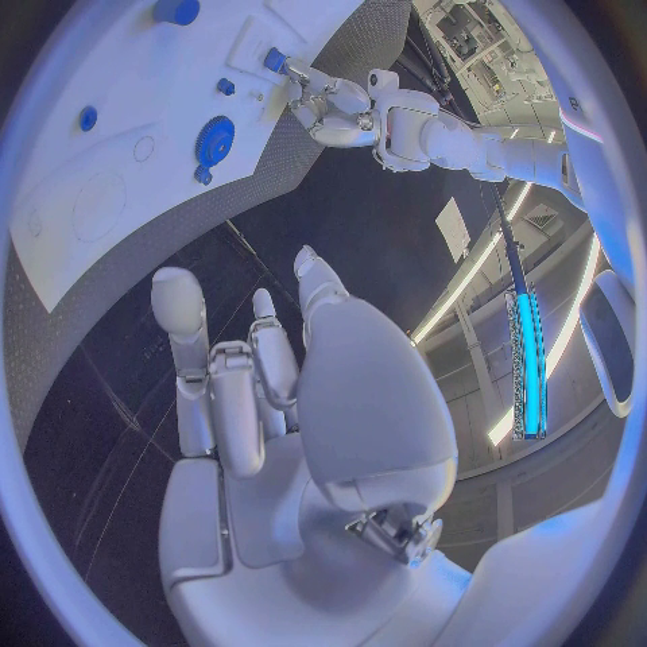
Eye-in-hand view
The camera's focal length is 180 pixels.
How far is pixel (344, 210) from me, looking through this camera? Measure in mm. 911 mm
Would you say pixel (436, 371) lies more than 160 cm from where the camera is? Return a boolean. true
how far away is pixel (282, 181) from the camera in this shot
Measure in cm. 51.5 cm
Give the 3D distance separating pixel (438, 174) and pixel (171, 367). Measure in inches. 61.6 in
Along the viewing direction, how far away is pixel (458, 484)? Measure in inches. 42.6 in
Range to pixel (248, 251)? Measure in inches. 38.5 in
